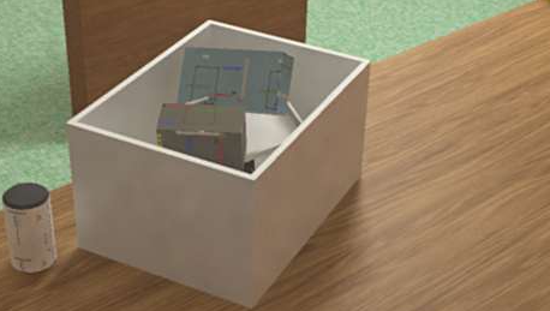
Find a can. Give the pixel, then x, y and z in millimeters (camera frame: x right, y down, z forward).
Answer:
(29, 227), at (-349, 103, 1478)

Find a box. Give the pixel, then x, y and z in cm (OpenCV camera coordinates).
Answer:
(237,78), at (-5.8, -11.8, 159.4)

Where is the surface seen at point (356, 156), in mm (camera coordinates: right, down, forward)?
(136, 2, 1722)

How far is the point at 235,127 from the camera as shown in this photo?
1.478 m

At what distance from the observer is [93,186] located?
4.929 ft

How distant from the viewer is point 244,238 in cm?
141.2

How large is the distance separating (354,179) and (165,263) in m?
0.399

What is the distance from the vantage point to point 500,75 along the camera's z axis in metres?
2.107

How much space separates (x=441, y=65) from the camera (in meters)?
2.136

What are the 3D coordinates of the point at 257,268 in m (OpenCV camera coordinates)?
(-0.024, 0.159, 1.448)

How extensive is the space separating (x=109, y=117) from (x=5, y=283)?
28.6cm

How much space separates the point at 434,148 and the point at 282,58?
42.4 centimetres

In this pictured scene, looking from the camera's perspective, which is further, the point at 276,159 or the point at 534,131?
the point at 534,131

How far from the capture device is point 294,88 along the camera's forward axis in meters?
1.741

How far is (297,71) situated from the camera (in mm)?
1723

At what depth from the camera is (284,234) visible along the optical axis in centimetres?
150.9

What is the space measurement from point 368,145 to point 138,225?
0.526m
